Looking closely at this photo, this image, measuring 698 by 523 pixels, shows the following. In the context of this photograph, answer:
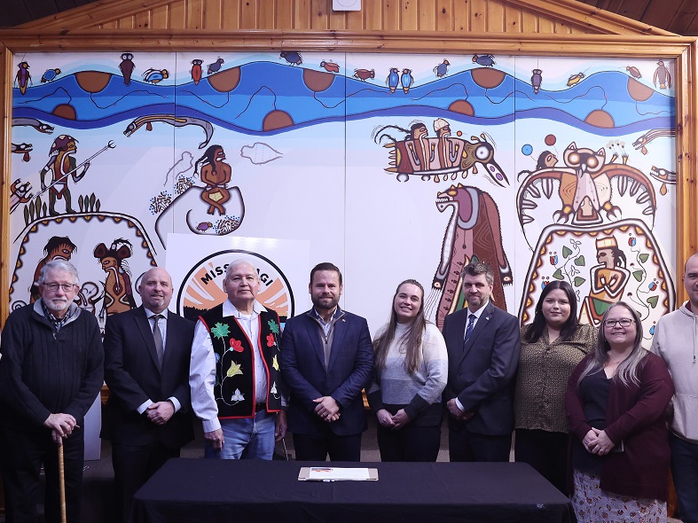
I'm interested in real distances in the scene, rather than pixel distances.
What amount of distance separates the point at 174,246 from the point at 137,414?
1.42 m

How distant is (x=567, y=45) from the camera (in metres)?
4.69

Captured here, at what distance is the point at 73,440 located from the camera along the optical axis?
10.5 feet

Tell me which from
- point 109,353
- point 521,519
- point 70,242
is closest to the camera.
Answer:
point 521,519

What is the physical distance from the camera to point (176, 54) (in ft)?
15.0

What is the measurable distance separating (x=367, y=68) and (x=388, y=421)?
95.7 inches

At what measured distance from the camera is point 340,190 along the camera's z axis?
15.0 ft

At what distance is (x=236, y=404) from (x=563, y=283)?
1674mm

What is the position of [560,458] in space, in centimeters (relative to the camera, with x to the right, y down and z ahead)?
(101, 95, 335)

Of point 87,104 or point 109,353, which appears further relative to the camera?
point 87,104

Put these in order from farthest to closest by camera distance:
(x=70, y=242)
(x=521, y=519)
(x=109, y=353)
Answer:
(x=70, y=242), (x=109, y=353), (x=521, y=519)

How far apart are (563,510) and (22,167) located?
3.79m

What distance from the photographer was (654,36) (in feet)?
15.4

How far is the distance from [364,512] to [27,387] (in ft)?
5.58

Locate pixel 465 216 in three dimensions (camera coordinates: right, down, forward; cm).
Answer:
(75, -29, 456)

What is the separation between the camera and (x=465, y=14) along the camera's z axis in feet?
15.6

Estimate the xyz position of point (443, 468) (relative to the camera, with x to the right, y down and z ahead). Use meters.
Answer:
(0.38, 0.84, 2.79)

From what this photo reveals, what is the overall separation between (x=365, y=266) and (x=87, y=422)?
200cm

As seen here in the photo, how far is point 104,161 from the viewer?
14.7 ft

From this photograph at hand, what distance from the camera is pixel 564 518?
239 cm

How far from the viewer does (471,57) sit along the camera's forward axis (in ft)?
15.4

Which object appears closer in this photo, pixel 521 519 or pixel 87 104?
pixel 521 519
